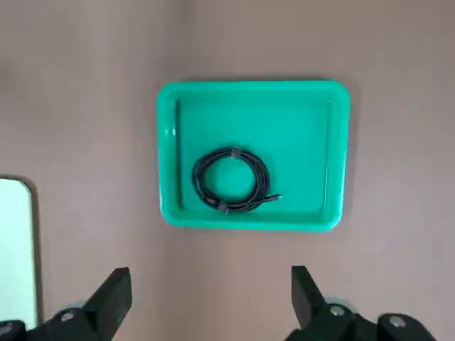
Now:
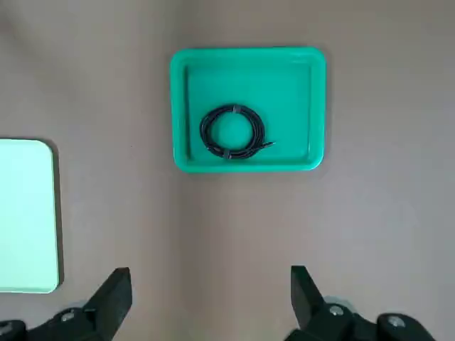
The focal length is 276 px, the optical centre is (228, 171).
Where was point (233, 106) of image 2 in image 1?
[232, 150]
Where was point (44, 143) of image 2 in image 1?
[20, 182]
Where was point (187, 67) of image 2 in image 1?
[179, 101]
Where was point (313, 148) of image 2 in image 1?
[330, 204]
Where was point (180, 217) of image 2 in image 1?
[168, 273]
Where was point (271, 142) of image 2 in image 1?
[278, 194]
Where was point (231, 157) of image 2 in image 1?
[228, 210]
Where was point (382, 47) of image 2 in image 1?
[427, 80]
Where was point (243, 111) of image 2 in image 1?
[244, 157]
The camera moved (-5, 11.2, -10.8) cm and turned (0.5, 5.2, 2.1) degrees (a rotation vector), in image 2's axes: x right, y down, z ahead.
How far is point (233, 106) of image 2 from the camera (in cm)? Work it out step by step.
Same point in image 1: (232, 150)
Lens distortion: small
Without the rotation = (232, 150) rotated by (-0.5, -5.2, -2.1) degrees = (206, 153)
Disparity in y = 153 − 106 = 47 px
Pixels from centre = 153 − 171 = -18 px
Depth = (focal length × move down − pixels from centre × move ahead) ÷ disparity = (276 × 11.2 − (-18) × (-10.8)) ÷ 47 = (3091.2 − 194.4) ÷ 47 = 2896.8 ÷ 47 = 61.6 cm
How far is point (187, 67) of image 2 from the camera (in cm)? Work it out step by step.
Same point in image 1: (179, 101)
Lens distortion: small
Without the rotation = (179, 101) rotated by (-0.5, -5.2, -2.1) degrees = (150, 104)
Disparity in x = 150 − 187 = -37 px
Pixels from centre = 150 − 228 = -78 px
Depth = (focal length × move right − pixels from centre × move ahead) ÷ disparity = (276 × (-5) − (-78) × (-10.8)) ÷ (-37) = (-1380 − 842.4) ÷ (-37) = -2222.4 ÷ (-37) = 60.1 cm
